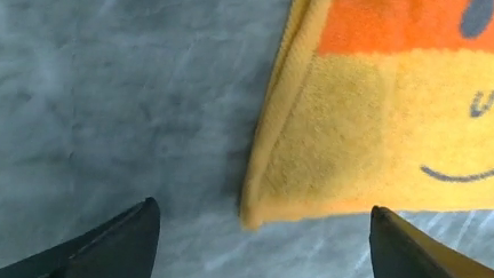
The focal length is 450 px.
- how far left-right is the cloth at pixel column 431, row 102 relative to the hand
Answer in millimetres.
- right: 70 millimetres
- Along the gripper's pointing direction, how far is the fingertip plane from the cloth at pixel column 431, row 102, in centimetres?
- 6 centimetres
